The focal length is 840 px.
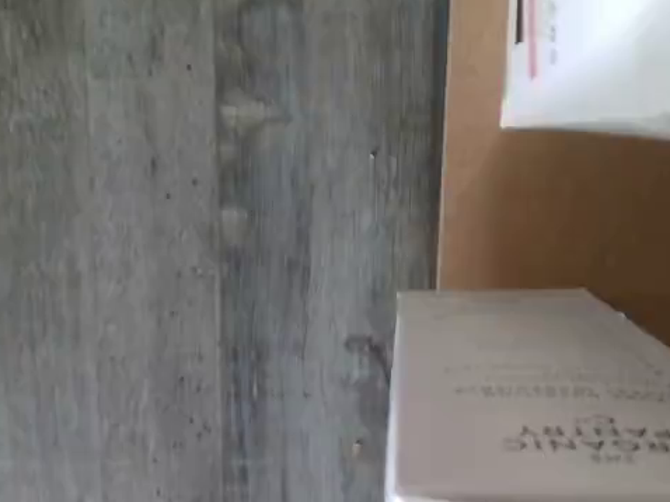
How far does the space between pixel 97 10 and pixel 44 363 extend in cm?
15.7

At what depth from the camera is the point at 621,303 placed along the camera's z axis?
0.309m

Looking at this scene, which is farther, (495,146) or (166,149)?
(166,149)

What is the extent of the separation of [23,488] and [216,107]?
19.8 cm

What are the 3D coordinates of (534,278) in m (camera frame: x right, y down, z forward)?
(0.074, 0.010, 0.310)

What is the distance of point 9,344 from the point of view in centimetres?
38.8

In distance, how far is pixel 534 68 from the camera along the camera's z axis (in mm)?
238

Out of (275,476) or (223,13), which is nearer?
(223,13)

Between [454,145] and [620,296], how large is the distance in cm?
8.3

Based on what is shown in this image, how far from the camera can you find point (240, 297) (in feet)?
1.263

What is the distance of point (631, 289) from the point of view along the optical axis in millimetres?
308

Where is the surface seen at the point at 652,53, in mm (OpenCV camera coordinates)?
(54, -33, 144)

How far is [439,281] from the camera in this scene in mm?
314

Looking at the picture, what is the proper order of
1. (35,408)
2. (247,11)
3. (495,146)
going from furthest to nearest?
(35,408), (247,11), (495,146)

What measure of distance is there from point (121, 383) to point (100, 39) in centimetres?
15.1

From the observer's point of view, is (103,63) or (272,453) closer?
(103,63)

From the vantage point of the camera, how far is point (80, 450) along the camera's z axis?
0.395m

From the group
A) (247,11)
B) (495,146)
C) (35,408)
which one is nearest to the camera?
(495,146)

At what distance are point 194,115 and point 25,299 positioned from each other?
0.365 ft

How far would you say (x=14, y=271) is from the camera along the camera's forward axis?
1.258ft

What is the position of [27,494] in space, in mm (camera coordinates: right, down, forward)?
(-143, 113, 399)

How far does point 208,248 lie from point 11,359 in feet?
0.334

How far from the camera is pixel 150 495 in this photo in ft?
1.307
